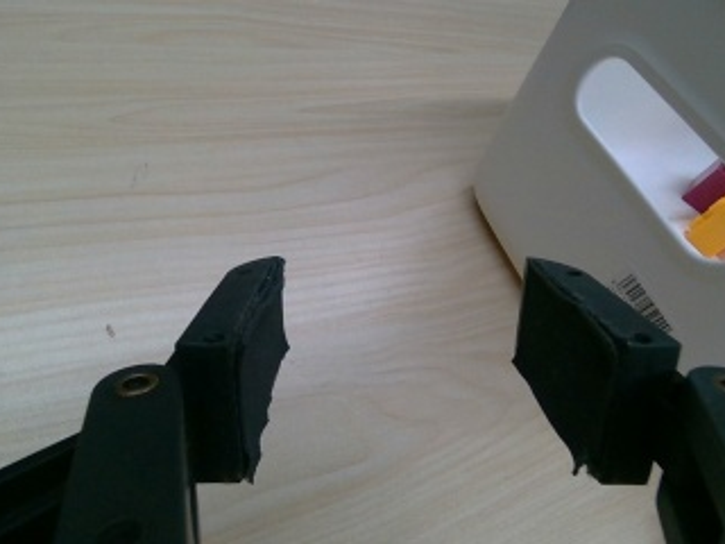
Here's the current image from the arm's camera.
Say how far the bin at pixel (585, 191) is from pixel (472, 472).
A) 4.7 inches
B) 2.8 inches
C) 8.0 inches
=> A
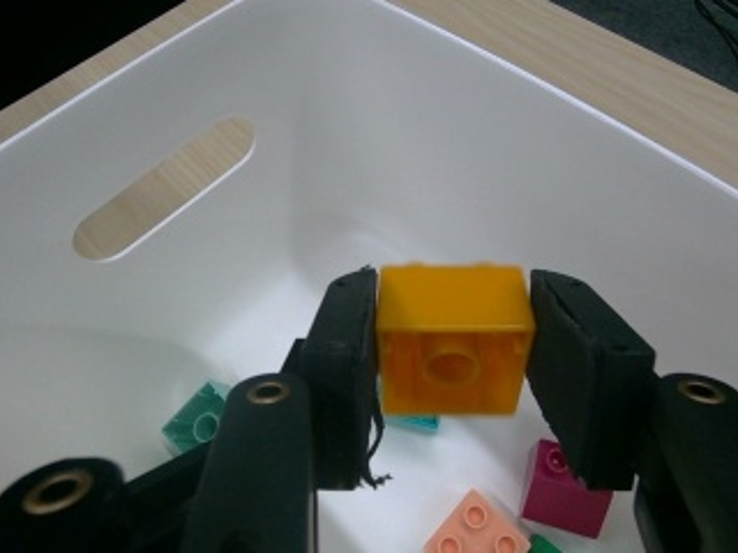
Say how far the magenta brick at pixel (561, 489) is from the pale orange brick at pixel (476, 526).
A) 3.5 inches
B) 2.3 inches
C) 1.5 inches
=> C
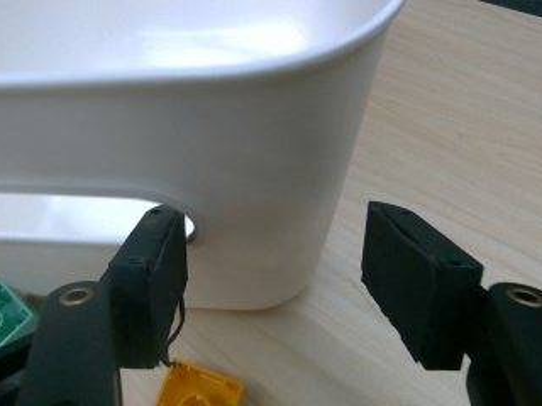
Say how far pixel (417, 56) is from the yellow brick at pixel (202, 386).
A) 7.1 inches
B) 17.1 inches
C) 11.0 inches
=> C
